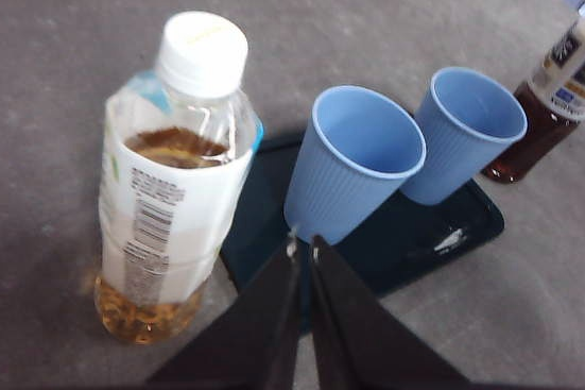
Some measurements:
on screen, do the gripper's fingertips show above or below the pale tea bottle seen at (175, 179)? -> below
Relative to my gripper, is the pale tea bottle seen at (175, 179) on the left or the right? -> left
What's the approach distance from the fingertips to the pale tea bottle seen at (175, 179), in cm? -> 6.0 cm
